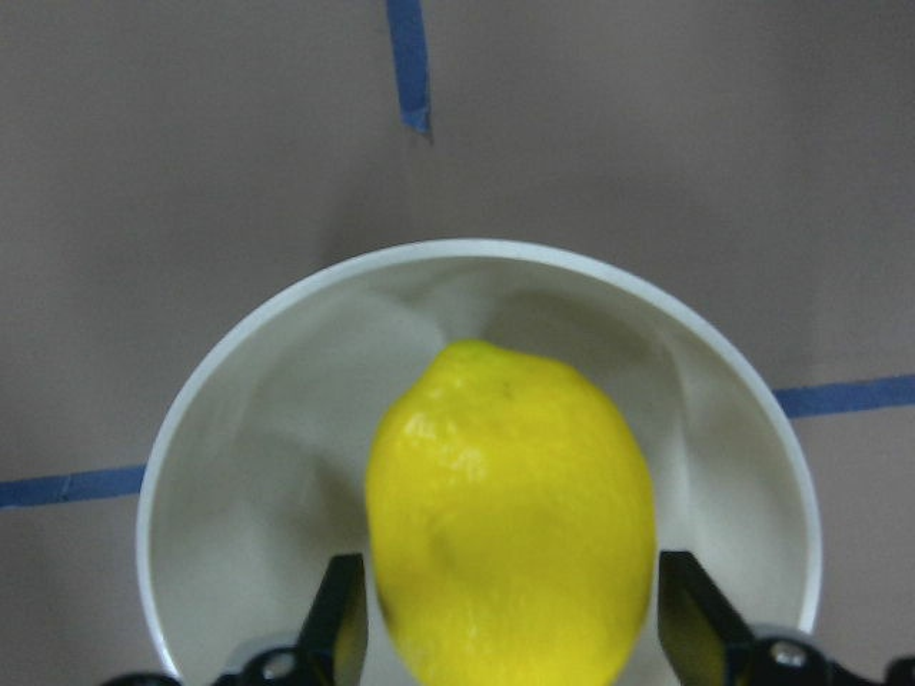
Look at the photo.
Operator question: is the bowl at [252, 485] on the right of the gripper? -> No
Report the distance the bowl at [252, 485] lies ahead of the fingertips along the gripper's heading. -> About 2 cm, forward only.
